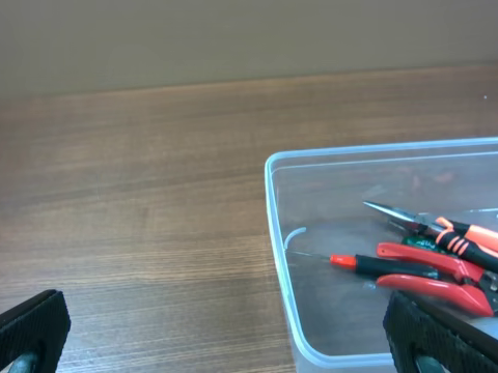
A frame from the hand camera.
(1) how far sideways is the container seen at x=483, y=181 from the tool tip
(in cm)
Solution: 26.5 cm right
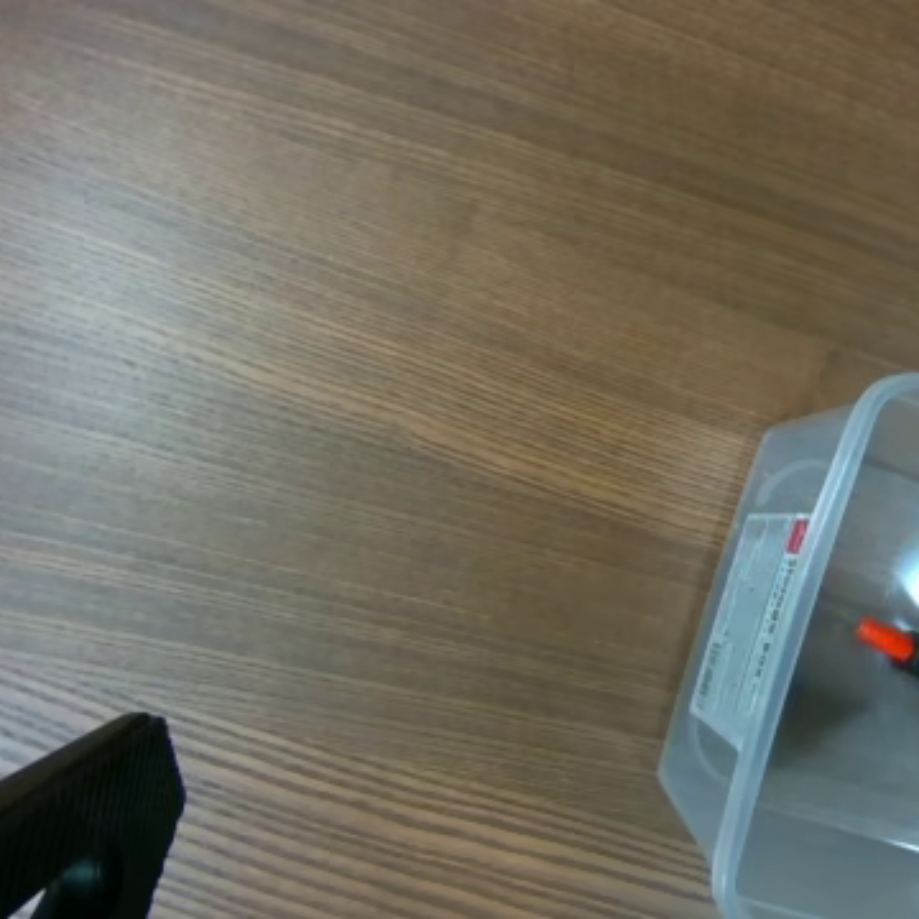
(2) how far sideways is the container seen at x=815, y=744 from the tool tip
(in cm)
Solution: 10.5 cm right
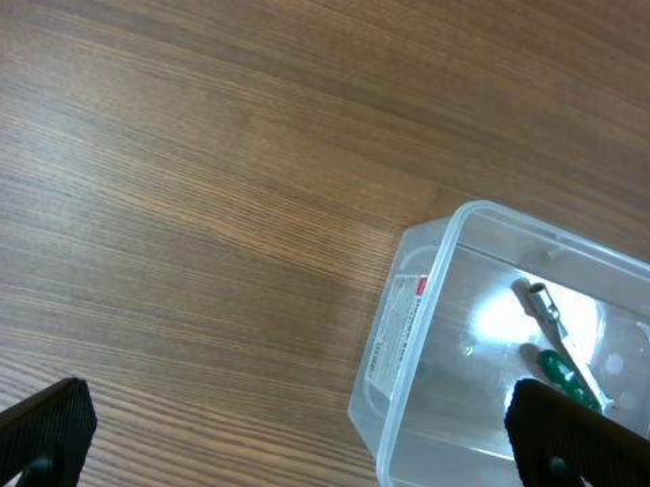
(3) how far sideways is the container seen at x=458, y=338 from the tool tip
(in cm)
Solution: 12.9 cm right
